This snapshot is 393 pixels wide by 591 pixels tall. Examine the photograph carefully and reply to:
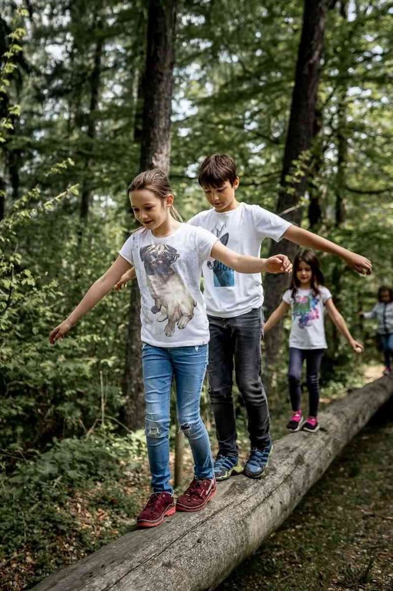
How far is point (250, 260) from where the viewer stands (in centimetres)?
272

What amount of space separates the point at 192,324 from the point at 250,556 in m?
2.09

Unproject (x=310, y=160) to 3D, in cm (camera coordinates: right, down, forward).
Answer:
(190, -225, 816)

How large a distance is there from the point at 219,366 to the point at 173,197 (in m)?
1.29

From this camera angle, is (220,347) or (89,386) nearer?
(220,347)

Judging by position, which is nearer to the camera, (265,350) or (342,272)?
(265,350)

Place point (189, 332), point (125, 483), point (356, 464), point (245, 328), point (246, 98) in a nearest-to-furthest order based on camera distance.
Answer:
point (189, 332)
point (245, 328)
point (125, 483)
point (356, 464)
point (246, 98)

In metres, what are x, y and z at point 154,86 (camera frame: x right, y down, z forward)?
(-0.51, -2.54, 5.96)

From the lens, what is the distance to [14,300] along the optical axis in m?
4.25

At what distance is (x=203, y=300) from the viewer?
302 centimetres

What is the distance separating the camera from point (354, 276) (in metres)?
10.8

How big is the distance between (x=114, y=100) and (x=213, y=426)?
727cm

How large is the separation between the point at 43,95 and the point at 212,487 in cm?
923

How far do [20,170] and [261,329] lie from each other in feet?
23.3

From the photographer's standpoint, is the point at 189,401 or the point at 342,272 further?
the point at 342,272

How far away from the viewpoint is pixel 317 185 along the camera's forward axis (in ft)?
27.9

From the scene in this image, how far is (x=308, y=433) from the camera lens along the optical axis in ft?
16.1

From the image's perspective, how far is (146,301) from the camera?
2.93m

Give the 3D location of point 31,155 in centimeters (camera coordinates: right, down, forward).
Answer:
(-271, -230, 806)

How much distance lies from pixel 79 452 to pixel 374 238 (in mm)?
7358

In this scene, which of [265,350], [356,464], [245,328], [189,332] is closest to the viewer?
[189,332]

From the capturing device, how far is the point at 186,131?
960cm

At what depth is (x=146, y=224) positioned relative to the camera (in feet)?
9.51
